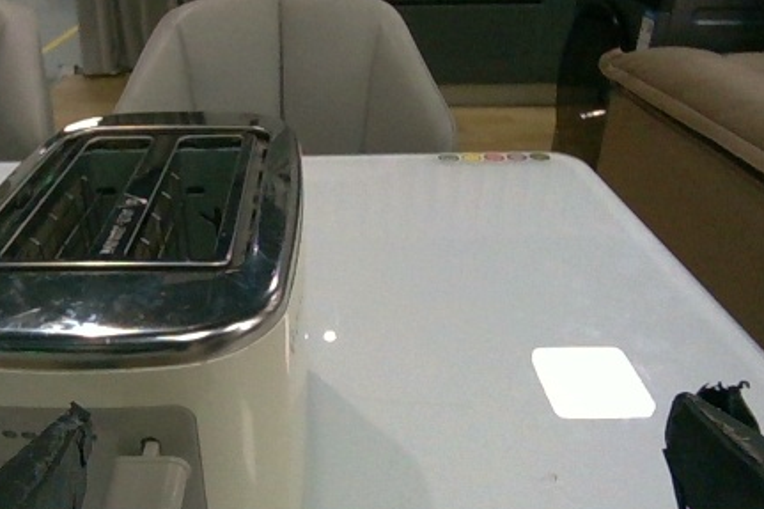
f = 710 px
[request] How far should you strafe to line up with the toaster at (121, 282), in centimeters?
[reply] Left: 7.3 cm.
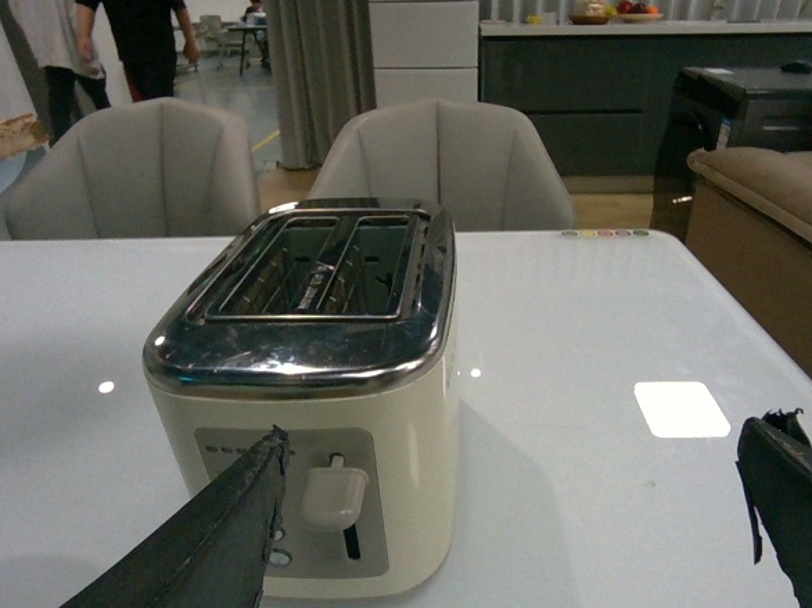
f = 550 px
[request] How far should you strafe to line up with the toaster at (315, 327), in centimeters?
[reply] Left: 7.2 cm.
